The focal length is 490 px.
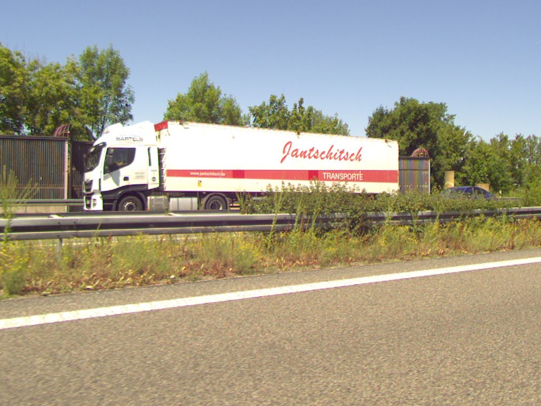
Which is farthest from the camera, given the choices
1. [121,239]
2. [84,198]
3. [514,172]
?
[514,172]

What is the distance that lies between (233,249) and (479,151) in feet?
162

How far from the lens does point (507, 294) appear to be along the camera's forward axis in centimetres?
638

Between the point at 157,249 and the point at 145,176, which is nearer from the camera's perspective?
the point at 157,249

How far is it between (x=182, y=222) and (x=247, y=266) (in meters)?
1.50

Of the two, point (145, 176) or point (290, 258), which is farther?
point (145, 176)

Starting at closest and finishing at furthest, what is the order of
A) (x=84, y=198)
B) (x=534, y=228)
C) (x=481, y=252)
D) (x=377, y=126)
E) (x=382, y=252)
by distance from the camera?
(x=382, y=252), (x=481, y=252), (x=534, y=228), (x=84, y=198), (x=377, y=126)

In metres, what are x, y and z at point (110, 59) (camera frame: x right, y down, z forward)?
(-10.30, -8.88, 30.43)

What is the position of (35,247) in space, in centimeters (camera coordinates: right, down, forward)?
(-339, 61, 696)

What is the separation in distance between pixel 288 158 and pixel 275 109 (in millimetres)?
15326

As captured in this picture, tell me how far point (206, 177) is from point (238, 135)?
2464 millimetres

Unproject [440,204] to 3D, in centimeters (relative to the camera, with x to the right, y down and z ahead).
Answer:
(396, 2, 1153)

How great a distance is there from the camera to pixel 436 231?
1072 centimetres

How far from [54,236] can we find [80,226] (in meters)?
0.45

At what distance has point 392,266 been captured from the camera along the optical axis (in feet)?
26.4

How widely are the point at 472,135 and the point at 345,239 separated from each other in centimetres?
4715

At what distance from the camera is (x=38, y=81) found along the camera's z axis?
2587 centimetres

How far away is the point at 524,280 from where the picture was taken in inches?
285

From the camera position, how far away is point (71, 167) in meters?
26.9

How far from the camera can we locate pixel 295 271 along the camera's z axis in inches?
292

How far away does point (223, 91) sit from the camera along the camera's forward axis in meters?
32.7

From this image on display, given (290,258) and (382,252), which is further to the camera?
(382,252)

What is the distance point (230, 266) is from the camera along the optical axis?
7.62 metres
